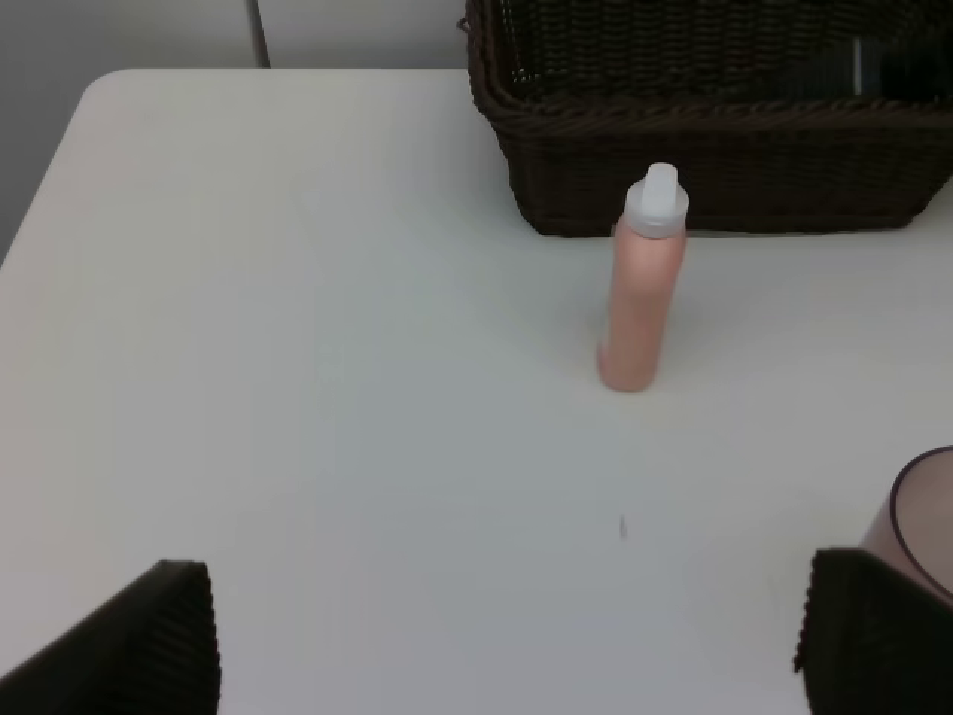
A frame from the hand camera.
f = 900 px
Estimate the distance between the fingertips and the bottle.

around 291 millimeters

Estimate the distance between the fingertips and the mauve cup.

around 261 millimeters

